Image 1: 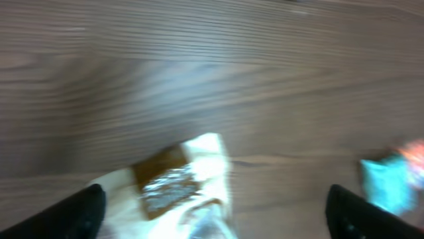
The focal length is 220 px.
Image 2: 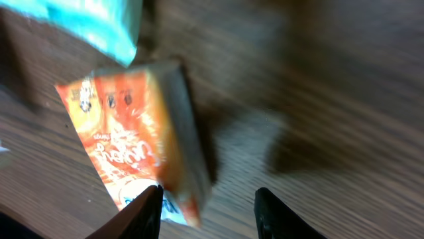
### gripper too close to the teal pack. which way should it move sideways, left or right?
right

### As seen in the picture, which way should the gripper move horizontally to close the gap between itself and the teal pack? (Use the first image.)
right

